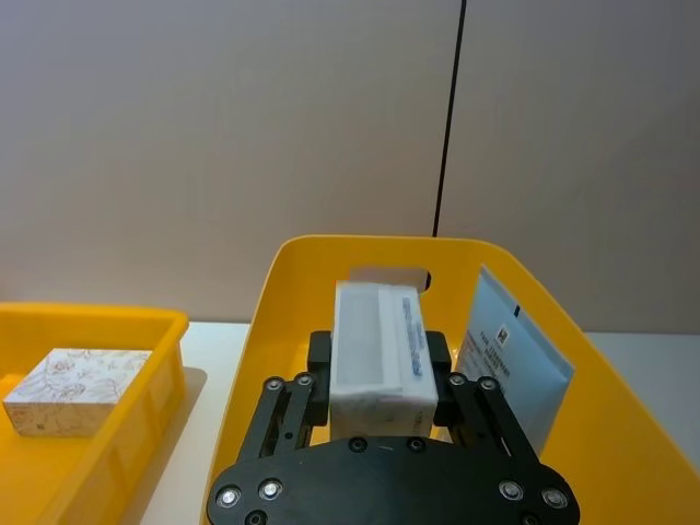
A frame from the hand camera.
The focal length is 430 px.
From where this photo was taken, how far away is the white boxy carton at (377, 354)?
(A) 0.31 m
(B) 0.15 m
(C) 1.29 m
(D) 0.63 m
Answer: (B)
How much distance separates the camera from the spot at pixel (607, 233)?
(A) 0.24 m
(B) 0.42 m
Answer: (B)
Depth to the flat blue-grey pouch at (513, 362), please.
(A) 0.35 m
(B) 0.18 m
(C) 0.69 m
(D) 1.35 m
Answer: (B)
What's the camera depth reading for the spot at pixel (566, 255)?
(A) 0.44 m
(B) 0.75 m
(C) 0.25 m
Answer: (A)
Tell me the distance from the viewpoint to the spot at pixel (326, 505).
(A) 0.21 m
(B) 0.10 m
(C) 0.42 m
Answer: (B)
From this vantage point, how far off is the spot at pixel (522, 370)?
(A) 0.54 m
(B) 0.17 m
(C) 0.30 m
Answer: (B)
How far from the camera would you say the spot at pixel (97, 103) is?
(A) 0.75 m
(B) 0.18 m
(C) 0.37 m
(D) 0.09 m
Answer: (C)
Need depth of the spot at pixel (585, 339) from the camera.
(A) 0.15 m
(B) 0.26 m
(C) 0.46 m
Answer: (B)
